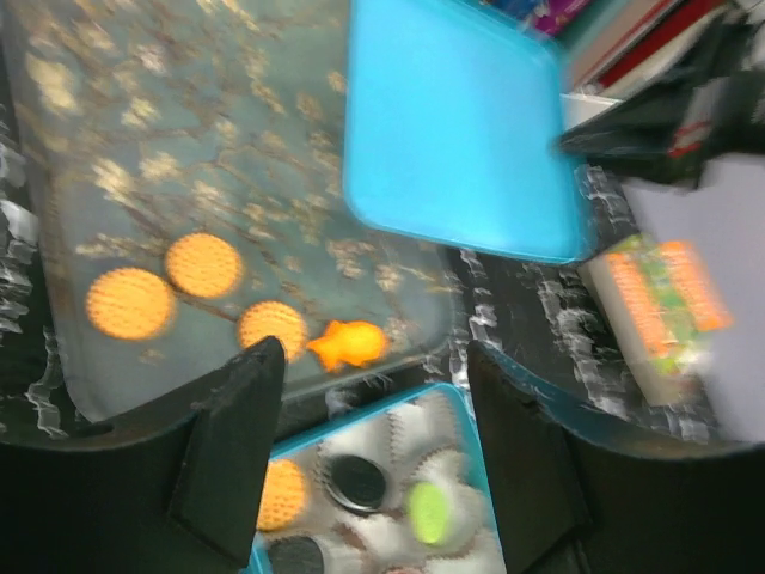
the orange cookie at (128, 304) forward distance from tips along the approach axis: 0.10 m
the blue lid at (456, 116) forward distance from tips along the approach axis: 0.21 m
sideways move to the orange cookie at (128, 304): left: 0.16 m
left or right from the gripper to the blue lid at (456, 116): right
